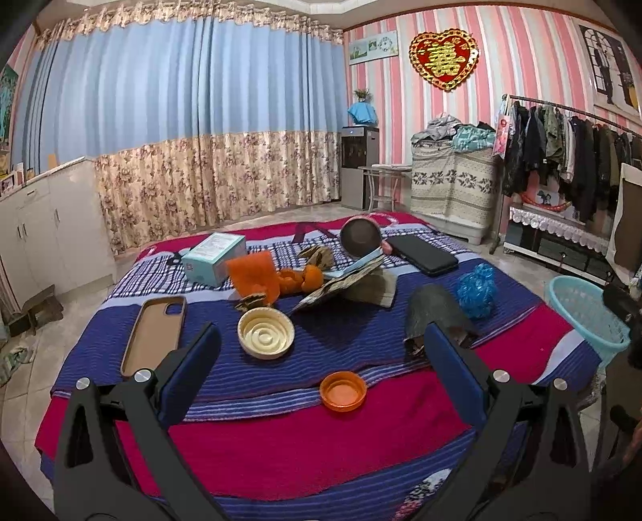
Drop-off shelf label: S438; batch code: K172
> Quick one: the cream lid at pixel (266, 332) nearer the lens than the orange wrapper at pixel (252, 277)? (yes/no)
Yes.
> How far does the tipped pink mug at pixel (362, 239) lie from the point of view of this shot, in mm? Roughly is fine.
450 mm from the camera.
> If you measured straight from the orange wrapper at pixel (252, 277) to the brown phone case at pixel (155, 334) with a ruler, what would you get, in mm? Roughly is fine.
It's about 155 mm.
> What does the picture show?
It shows a bedroom with various small objects spread over a red and blue striped bed cover, seen from behind a dark gripper.
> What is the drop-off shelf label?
Shelf S438
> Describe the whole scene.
A bed with a red and blue patterned cover holds a scatter of items, including a brown tray, a teal and white box, a cream round dish and a small orange dish. Behind it are long blue and floral curtains and a pink striped wall with a red heart decoration. White cabinets stand on the left, and a full clothes rack and a light blue basket are on the right.
> Estimate the distance from the camera to the brown phone case at pixel (155, 334). Use mm. Roughly is fine.
Depth: 246 mm.
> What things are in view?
A bed with assorted small items on it, curtains, white cabinets, a clothes rack, a blue basket, wall decorations and two dark gripper jaws.
